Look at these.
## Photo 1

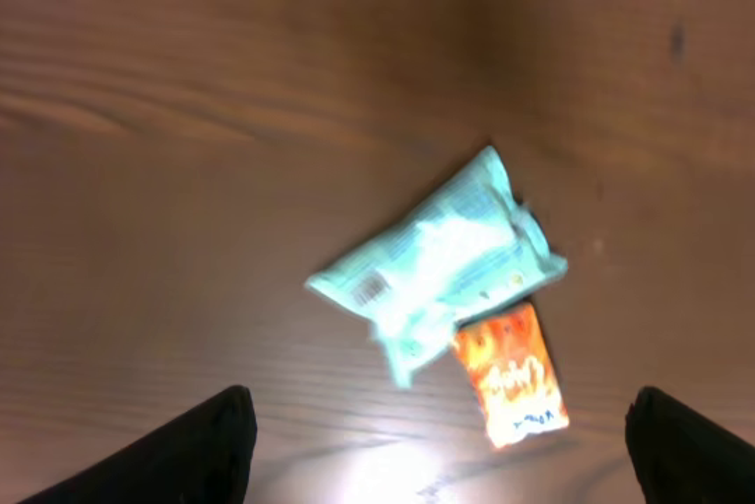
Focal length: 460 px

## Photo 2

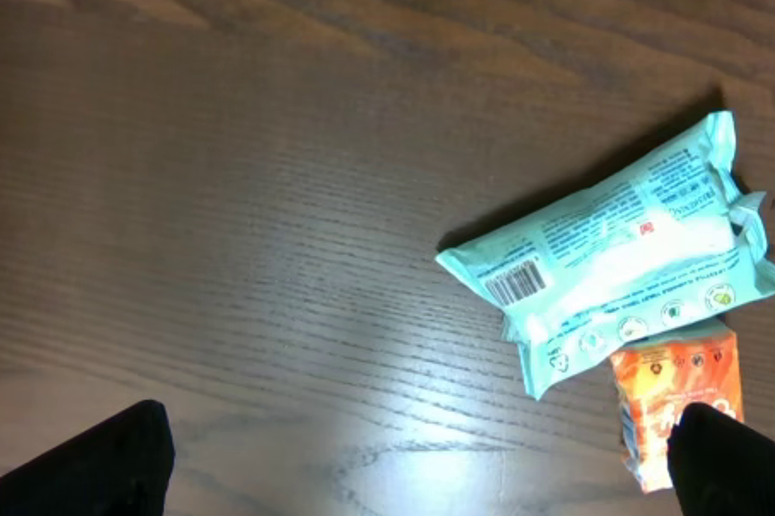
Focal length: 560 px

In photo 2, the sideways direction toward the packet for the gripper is right.
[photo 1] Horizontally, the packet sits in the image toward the right.
